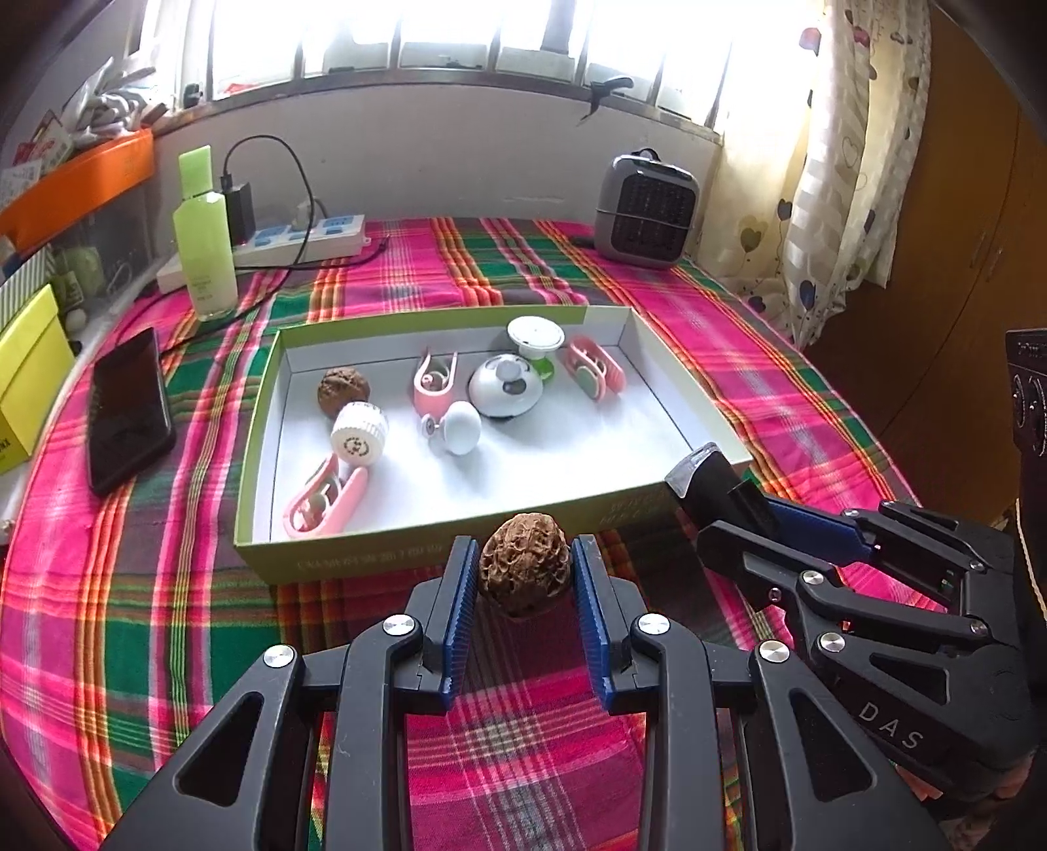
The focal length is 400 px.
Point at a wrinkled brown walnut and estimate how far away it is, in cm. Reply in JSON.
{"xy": [522, 567], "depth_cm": 10.0}
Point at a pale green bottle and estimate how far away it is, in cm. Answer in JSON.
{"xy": [205, 243], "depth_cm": 21.7}
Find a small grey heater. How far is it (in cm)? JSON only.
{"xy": [646, 210], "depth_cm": 38.1}
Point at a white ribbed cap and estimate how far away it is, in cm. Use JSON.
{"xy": [358, 434], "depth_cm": 17.4}
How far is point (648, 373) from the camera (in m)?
0.266
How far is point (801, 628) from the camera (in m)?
0.082
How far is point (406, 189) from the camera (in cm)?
48.3
